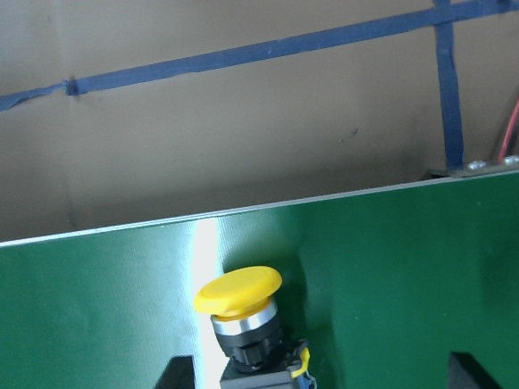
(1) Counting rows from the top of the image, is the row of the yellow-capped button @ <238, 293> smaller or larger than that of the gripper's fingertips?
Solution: smaller
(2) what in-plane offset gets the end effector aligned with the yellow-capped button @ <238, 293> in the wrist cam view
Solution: 0.032 metres left, then 0.023 metres up
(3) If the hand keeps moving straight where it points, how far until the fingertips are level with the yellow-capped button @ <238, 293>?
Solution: 0.014 metres
